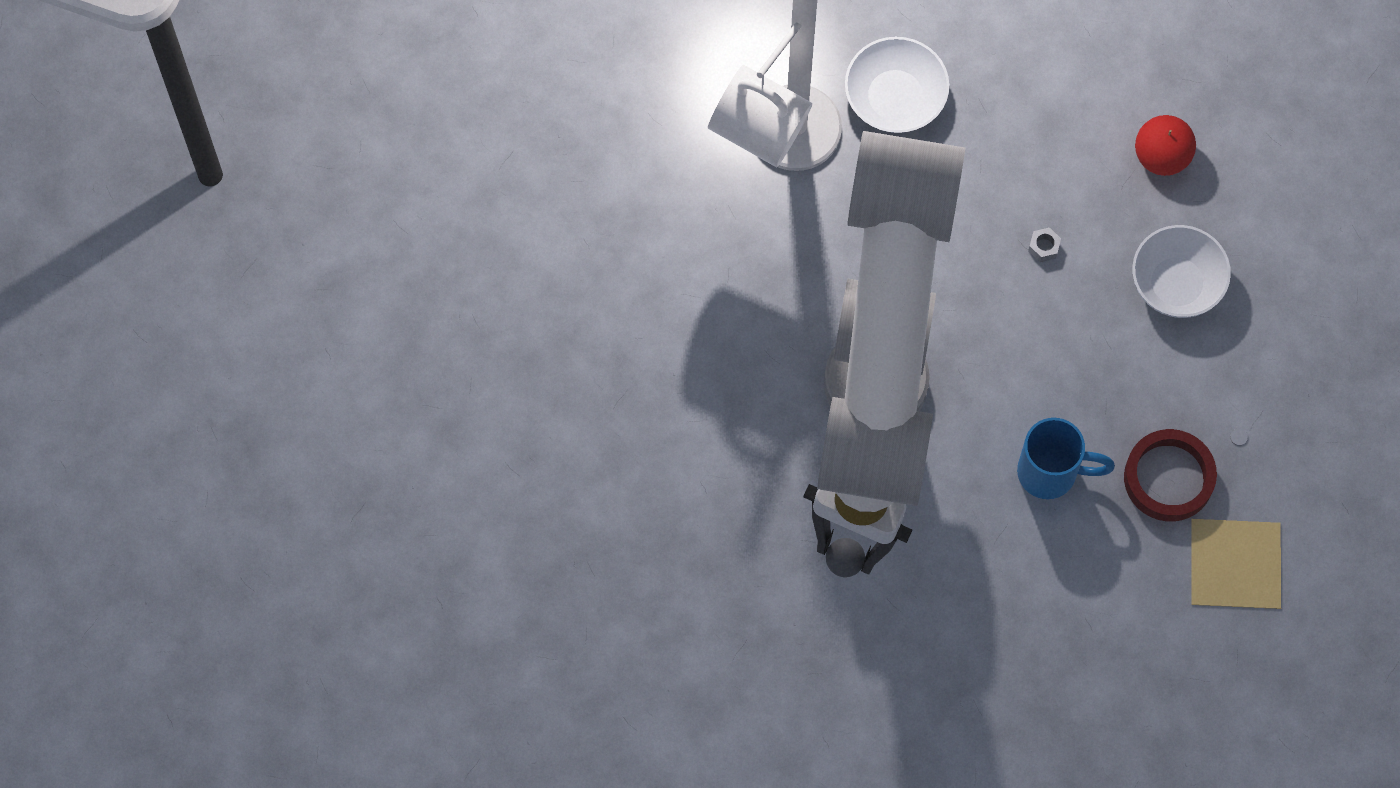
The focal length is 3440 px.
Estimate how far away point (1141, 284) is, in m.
3.838
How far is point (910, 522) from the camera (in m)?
3.767
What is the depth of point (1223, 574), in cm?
374.6
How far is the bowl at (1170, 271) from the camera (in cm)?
379.5
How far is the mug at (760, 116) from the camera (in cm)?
364.5
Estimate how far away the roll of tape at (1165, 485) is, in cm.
389.4
